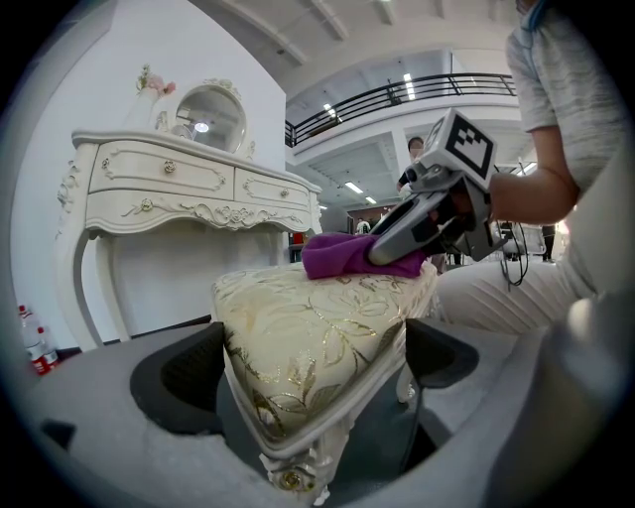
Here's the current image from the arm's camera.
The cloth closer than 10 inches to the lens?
Yes
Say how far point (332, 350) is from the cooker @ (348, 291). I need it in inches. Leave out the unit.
No cooker in this image
